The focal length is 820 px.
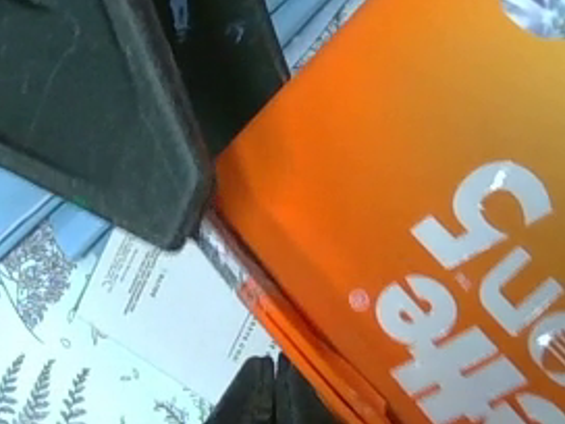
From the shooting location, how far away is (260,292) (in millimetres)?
114

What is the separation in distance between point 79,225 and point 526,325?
286 millimetres

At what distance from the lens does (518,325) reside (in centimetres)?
10.1

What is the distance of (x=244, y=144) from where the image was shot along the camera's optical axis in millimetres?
118

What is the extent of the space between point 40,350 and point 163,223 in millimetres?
282

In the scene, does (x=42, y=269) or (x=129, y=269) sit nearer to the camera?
(x=129, y=269)

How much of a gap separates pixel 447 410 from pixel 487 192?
2.8 cm

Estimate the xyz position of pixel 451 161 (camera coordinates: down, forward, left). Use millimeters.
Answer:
(-6, 107, -22)

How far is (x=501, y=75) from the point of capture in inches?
4.15

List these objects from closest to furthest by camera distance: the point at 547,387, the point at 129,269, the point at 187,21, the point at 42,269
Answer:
1. the point at 547,387
2. the point at 187,21
3. the point at 129,269
4. the point at 42,269

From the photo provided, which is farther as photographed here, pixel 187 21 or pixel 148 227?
pixel 187 21

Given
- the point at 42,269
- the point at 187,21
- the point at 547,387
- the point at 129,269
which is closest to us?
the point at 547,387

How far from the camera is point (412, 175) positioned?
10.8cm

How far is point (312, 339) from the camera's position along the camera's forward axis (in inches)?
4.36

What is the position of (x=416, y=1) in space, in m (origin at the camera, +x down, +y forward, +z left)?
(-0.028, 0.110, -0.018)

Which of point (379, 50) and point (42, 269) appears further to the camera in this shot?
point (42, 269)

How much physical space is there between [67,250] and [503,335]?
28.6 centimetres

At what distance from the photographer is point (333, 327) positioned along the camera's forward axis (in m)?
0.11

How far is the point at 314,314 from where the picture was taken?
0.362ft

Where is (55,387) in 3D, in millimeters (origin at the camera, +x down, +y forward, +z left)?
(78, 357, 101)

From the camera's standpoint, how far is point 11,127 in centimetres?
11.2
